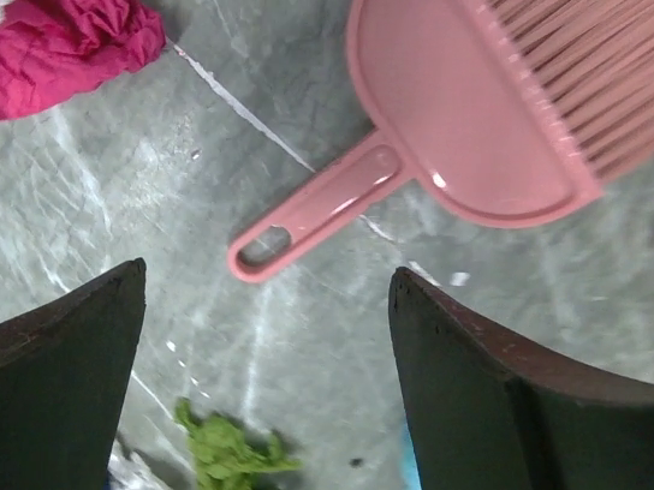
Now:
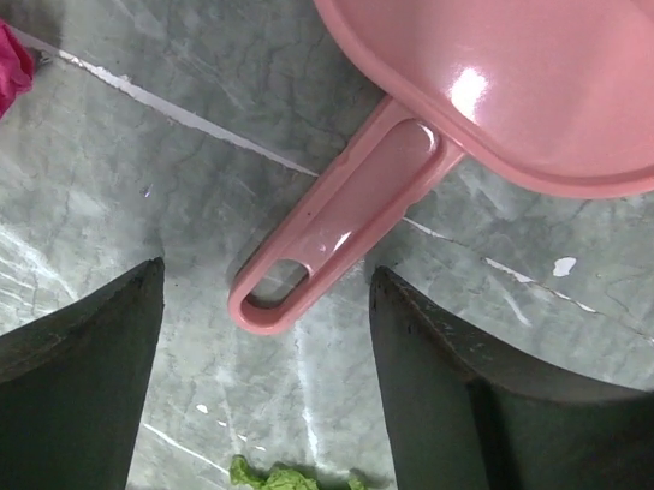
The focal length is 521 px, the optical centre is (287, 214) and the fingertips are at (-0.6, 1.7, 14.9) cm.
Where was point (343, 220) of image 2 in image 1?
[324, 208]
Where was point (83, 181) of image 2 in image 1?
[153, 136]
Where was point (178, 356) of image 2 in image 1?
[169, 293]
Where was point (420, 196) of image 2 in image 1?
[377, 201]
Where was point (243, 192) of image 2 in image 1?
[262, 172]
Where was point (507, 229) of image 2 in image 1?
[428, 242]
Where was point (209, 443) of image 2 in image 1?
[164, 382]
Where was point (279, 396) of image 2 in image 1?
[235, 347]
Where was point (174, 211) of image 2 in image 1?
[209, 174]
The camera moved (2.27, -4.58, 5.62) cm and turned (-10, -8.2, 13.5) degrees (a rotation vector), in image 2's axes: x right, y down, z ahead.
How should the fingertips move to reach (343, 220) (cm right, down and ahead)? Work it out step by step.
In image 1: (324, 208)
Lens distortion: small
Corrected for the turn = (324, 208) rotated by (10, 8.2, -13.5) degrees = (388, 98)
Parallax in y = 98 - 220 = -122 px
Pixels from centre = 98 - 214 = -116 px
Depth = (focal length * move down - pixels from centre * move ahead) / parallax = (521 * (-4.58) - (-116) * 5.62) / (-122) = (-2386.18 - (-651.92)) / (-122) = -1734.26 / (-122) = 14.2 cm
Right of the camera = (x - centre x) * depth / focal length = (343 - 287) * 14.2 / 521 = 1.5 cm
Down from the camera = (y - centre y) * depth / focal length = (220 - 214) * 14.2 / 521 = 0.2 cm
Offset = (right, down, depth) - fingertips = (1.5, 0.2, 14.2) - (-0.6, 1.7, 14.9) = (2.1, -1.5, -0.7) cm
Would closing now pinch that exact spot? maybe
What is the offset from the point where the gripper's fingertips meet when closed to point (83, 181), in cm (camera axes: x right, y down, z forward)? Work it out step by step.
In image 1: (153, 136)
Lens distortion: small
Corrected for the turn = (153, 136) rotated by (10, 8.2, -13.5) degrees = (201, 70)
Parallax in x = 201 - 83 = 118 px
Pixels from centre = 201 - 287 = -86 px
Depth = (focal length * move right - pixels from centre * move ahead) / parallax = (521 * 2.27 - (-86) * 5.62) / 118 = (1182.67 - (-483.32)) / 118 = 1665.99 / 118 = 14.1 cm
Right of the camera = (x - centre x) * depth / focal length = (83 - 287) * 14.1 / 521 = -5.5 cm
Down from the camera = (y - centre y) * depth / focal length = (181 - 214) * 14.1 / 521 = -0.9 cm
Offset = (right, down, depth) - fingertips = (-5.5, -0.9, 14.1) - (-0.6, 1.7, 14.9) = (-4.9, -2.6, -0.8) cm
Would closing now pinch that exact spot? no
